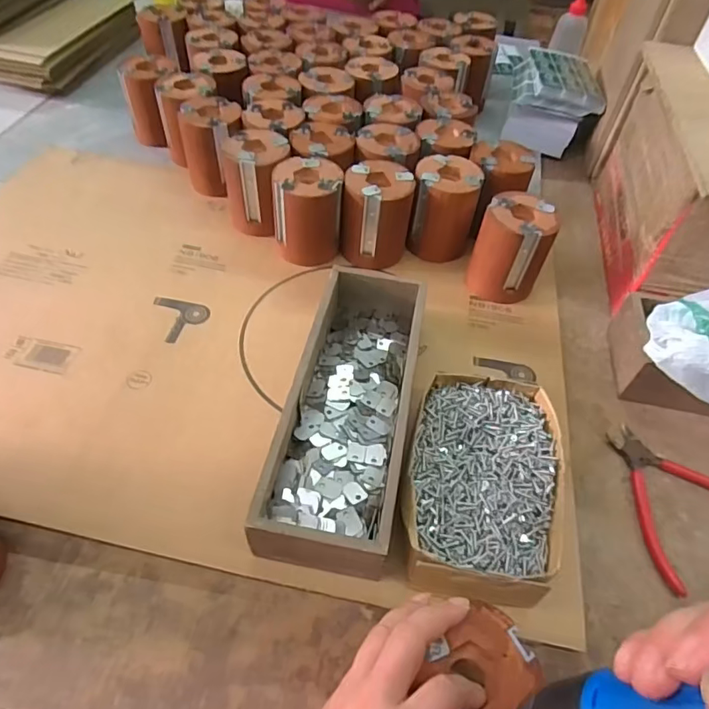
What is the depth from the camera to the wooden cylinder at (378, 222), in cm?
60.6
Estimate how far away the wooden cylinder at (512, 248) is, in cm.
58.3
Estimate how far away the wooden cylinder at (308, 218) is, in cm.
60.2
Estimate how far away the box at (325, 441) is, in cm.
45.8
